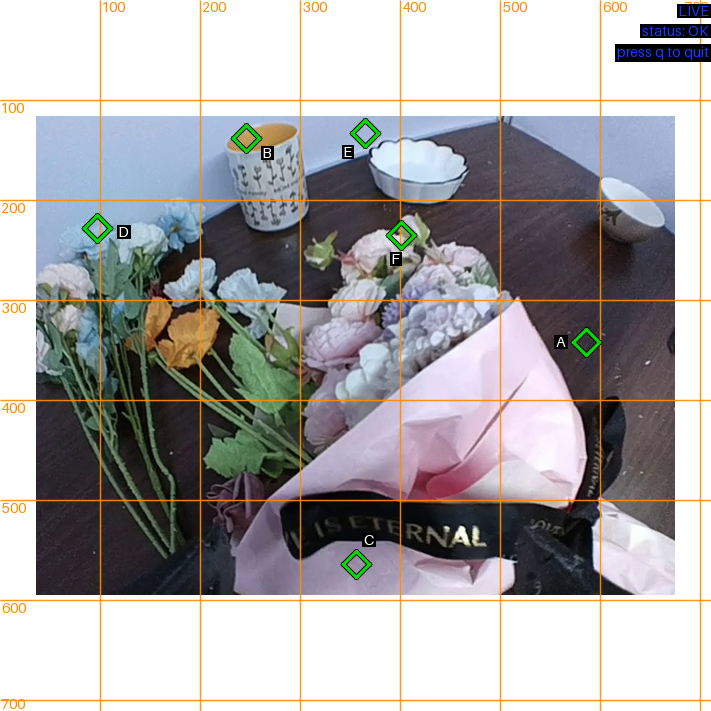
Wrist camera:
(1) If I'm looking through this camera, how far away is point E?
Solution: 52.5 centimeters
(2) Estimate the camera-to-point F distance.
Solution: 32.8 centimeters
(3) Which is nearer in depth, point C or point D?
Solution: point C
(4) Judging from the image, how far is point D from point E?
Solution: 44.1 centimeters
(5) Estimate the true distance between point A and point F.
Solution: 22.9 centimeters
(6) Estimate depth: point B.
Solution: 36.0 centimeters
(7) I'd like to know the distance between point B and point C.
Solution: 44.0 centimeters
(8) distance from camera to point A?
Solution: 32.7 centimeters
